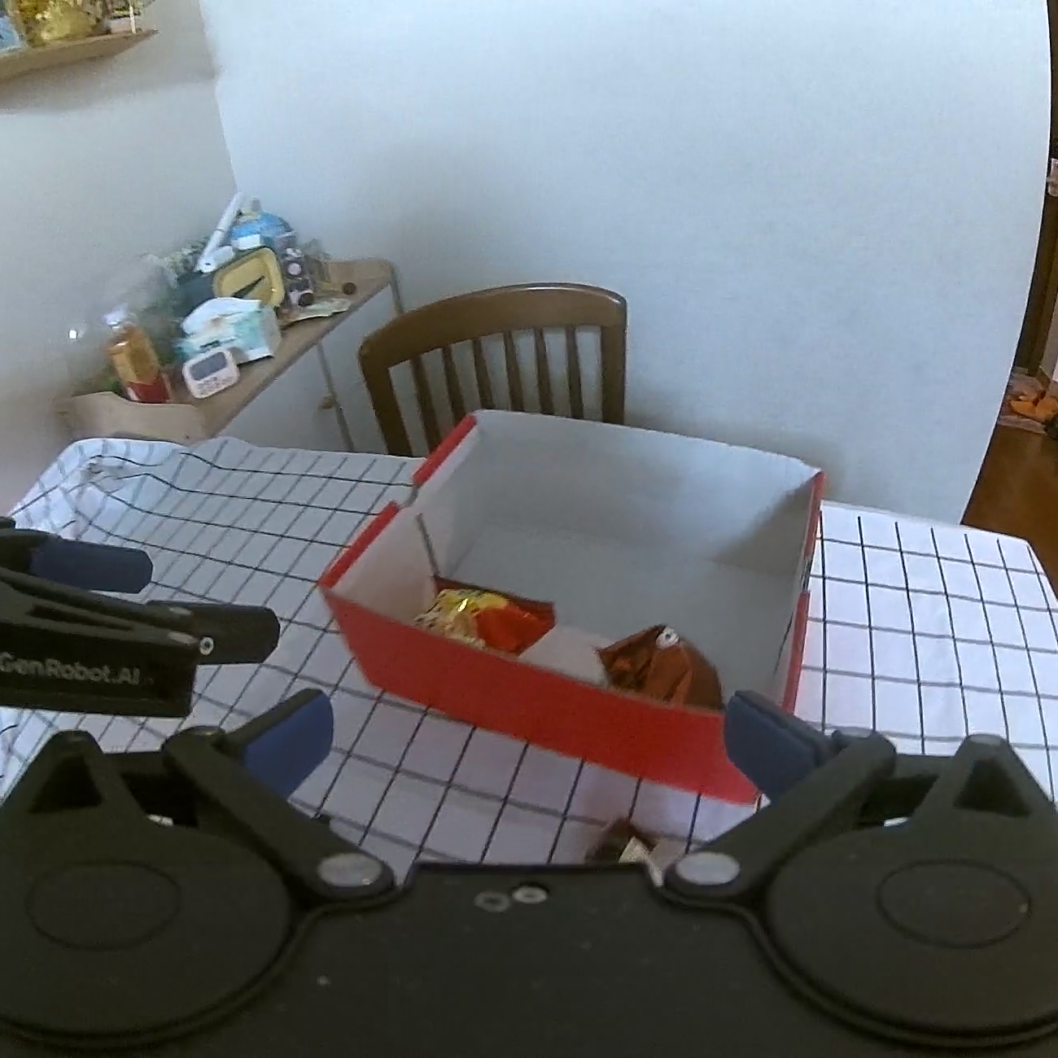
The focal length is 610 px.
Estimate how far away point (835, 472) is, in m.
1.20
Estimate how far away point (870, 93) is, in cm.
65.6
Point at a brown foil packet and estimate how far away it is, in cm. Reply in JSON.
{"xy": [655, 662], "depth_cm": 35.5}
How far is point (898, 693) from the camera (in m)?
0.37
